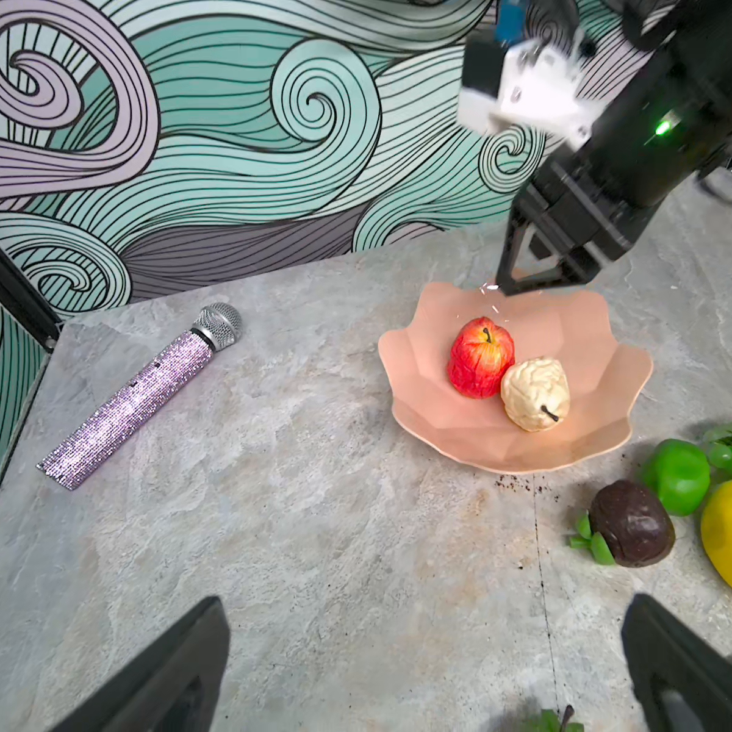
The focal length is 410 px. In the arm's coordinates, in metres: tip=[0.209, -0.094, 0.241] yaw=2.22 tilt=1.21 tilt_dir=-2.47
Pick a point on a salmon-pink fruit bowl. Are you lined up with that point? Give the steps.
Salmon-pink fruit bowl: at (557, 326)
Where the gripper would land if it went straight down: (439, 723)
Offset right in the image ≈ 0.143 m
Offset up in the image ≈ 0.322 m
Image right, in the arm's axes = (cos(yaw), sin(yaw)) = (cos(2.22), sin(2.22)) = (-0.605, 0.797)
Image up, in the arm's axes = (-sin(yaw), cos(yaw)) = (-0.797, -0.605)
Move = offset right × image right + offset up × image up = 0.143 × (-0.605, 0.797) + 0.322 × (-0.797, -0.605) = (-0.343, -0.081) m
Target = tip + move = (0.209, -0.094) + (-0.343, -0.081) = (-0.134, -0.175) m
Length of the move = √((-0.343)² + (-0.081)²) = 0.352 m
Lined up (within 0.02 m)? 0.352 ≥ 0.02, so no
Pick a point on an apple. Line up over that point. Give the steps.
Apple: at (484, 346)
Where the gripper would land if it went straight down: (439, 723)
Offset right in the image ≈ 0.051 m
Offset up in the image ≈ 0.256 m
Image right, in the arm's axes = (cos(yaw), sin(yaw)) = (cos(2.22), sin(2.22)) = (-0.605, 0.797)
Image up, in the arm's axes = (-sin(yaw), cos(yaw)) = (-0.797, -0.605)
Move = offset right × image right + offset up × image up = 0.051 × (-0.605, 0.797) + 0.256 × (-0.797, -0.605) = (-0.235, -0.114) m
Target = tip + move = (0.209, -0.094) + (-0.235, -0.114) = (-0.026, -0.208) m
Length of the move = √((-0.235)² + (-0.114)²) = 0.261 m
Lined up before moving (within 0.02 m)? 0.261 ≥ 0.02, so no
